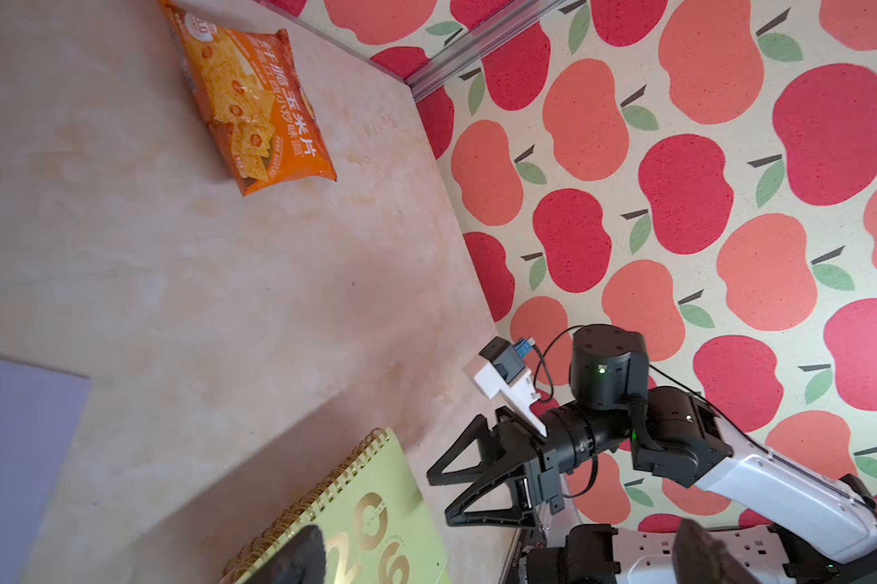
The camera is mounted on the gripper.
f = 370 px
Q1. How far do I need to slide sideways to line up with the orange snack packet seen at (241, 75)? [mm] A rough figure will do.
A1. 196 millimeters left

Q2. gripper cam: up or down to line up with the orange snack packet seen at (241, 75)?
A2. up

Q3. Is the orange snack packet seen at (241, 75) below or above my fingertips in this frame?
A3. above

